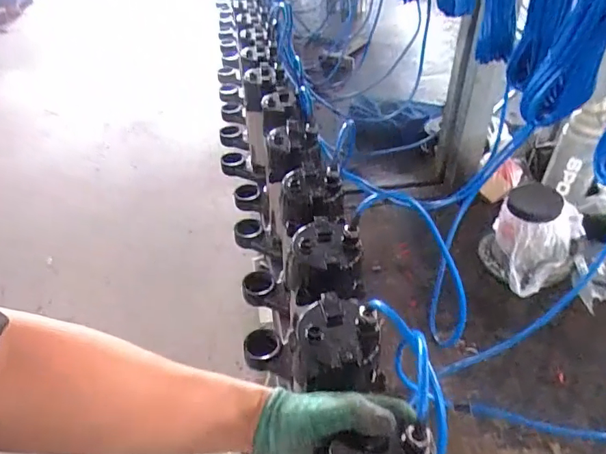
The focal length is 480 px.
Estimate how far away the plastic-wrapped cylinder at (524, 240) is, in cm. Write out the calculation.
Edge pixels: (564, 198), (510, 290)
True size ≈ 18.2 cm
Apparent size = √((564 - 510)² + (290 - 198)²) = 107 px
Distance = focal length × true size / apparent size = 480 × 18.2 / 107 = 81.6 cm
